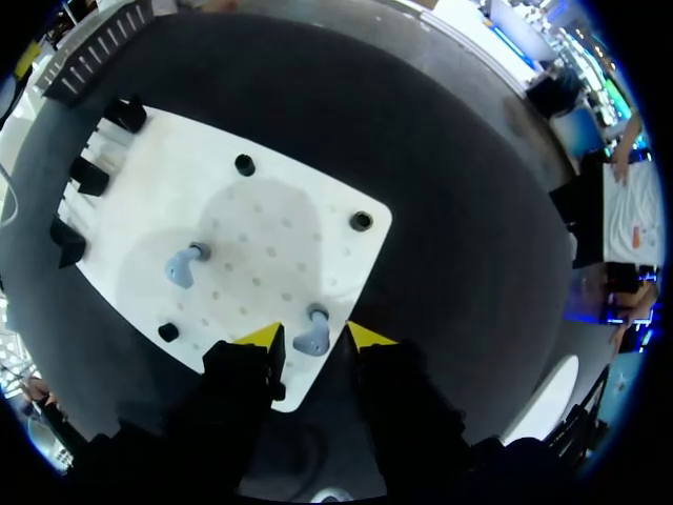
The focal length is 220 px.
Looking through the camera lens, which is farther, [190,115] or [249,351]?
[190,115]

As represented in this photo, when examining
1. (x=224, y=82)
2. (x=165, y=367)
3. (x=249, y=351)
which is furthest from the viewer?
(x=224, y=82)

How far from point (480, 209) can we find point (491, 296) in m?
0.076

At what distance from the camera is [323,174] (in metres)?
0.136

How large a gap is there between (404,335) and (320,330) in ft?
0.240

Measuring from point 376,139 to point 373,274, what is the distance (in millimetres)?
98

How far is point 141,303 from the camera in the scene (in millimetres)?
116

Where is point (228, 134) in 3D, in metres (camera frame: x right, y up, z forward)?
(-0.065, 0.077, 0.130)

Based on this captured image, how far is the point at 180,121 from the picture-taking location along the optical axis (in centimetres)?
12.6

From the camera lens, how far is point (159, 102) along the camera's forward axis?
0.129 meters

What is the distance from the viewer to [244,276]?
0.410 ft

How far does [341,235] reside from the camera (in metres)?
0.134

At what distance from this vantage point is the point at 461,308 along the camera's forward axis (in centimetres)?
14.7

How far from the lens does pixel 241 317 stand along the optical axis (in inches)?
4.84

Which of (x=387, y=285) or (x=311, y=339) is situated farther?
(x=387, y=285)

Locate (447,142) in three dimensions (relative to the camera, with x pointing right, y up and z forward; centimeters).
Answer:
(10.8, 8.9, 15.7)

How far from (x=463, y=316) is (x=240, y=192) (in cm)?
18.7

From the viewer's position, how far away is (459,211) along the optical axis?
0.153 metres

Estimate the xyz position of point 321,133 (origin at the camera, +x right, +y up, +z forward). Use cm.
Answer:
(-0.2, 7.9, 14.4)

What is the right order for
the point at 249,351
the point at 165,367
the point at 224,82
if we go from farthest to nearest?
1. the point at 224,82
2. the point at 165,367
3. the point at 249,351

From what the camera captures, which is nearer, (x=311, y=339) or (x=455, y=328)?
(x=311, y=339)

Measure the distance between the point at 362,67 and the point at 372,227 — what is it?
15.3 centimetres

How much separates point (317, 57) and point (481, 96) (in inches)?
7.98
